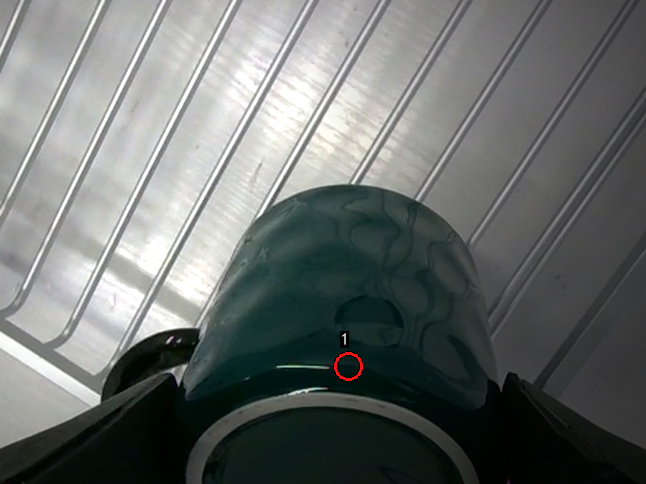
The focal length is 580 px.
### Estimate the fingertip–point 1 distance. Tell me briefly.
About 4.0cm from point 1.

